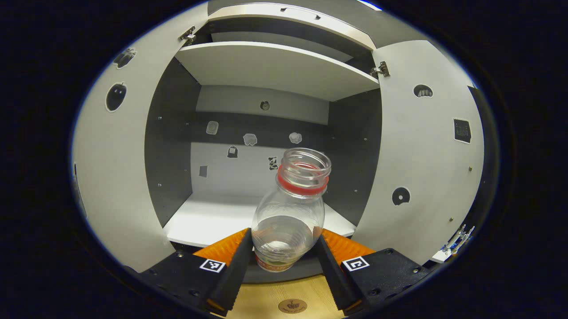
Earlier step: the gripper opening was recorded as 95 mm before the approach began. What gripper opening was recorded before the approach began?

95 mm

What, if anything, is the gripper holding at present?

A clear bottle with a red ring.

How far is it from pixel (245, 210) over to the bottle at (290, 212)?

Approximately 33.3 centimeters

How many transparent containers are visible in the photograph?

There is one transparent container visible.

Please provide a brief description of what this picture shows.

A gripper with black and orange fingers holds a clear, uncapped bottle in front of an open cabinet with white shelves and stickers on its surfaces.

